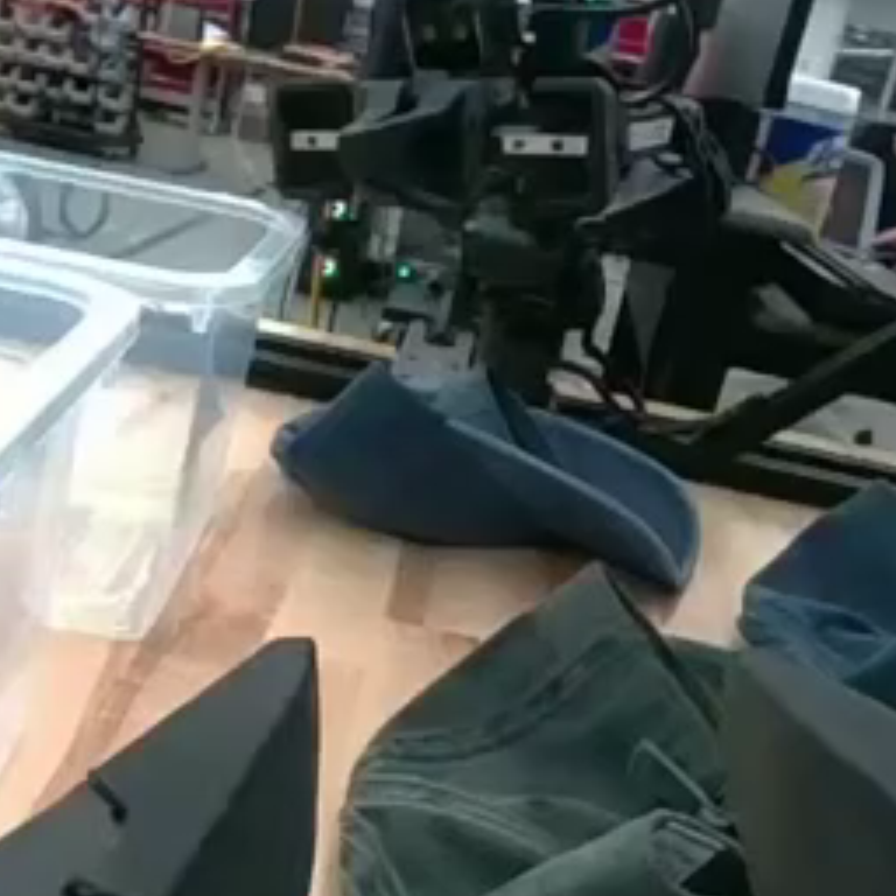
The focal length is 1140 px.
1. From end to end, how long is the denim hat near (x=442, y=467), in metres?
0.207 m
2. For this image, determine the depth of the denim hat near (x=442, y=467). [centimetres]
52.4 cm
